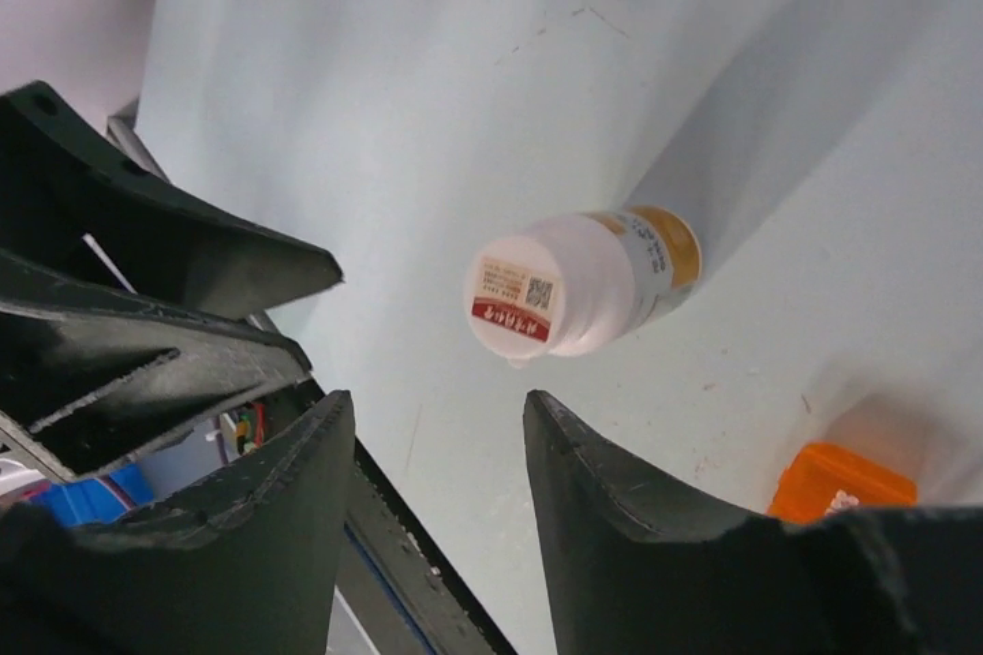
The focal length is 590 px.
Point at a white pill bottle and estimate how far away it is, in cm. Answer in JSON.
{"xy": [571, 280], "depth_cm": 17.5}
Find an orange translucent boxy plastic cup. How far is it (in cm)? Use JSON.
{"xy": [833, 481], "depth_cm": 21.3}
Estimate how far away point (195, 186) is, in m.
0.513
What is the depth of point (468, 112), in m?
0.310
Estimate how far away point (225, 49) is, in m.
0.442
